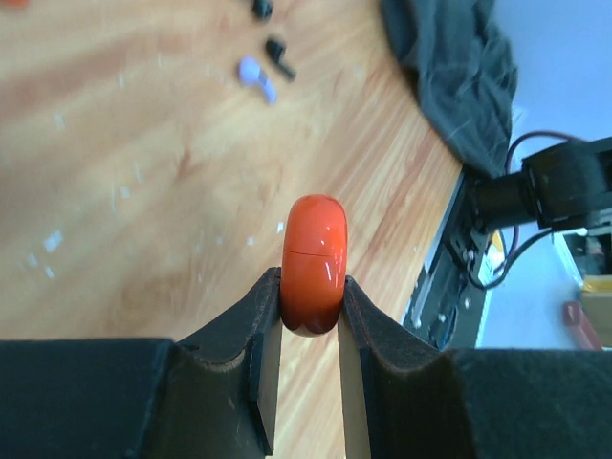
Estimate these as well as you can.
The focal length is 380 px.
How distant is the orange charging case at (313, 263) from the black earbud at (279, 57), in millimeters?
213 millimeters

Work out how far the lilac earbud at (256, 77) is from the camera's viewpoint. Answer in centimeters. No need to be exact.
24 centimeters

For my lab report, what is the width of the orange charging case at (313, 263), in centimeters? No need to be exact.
2 centimeters

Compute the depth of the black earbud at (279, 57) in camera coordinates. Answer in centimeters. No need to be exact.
27 centimeters

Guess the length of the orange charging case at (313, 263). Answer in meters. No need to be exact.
0.04 meters

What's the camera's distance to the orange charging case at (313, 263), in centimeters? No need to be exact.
11 centimeters

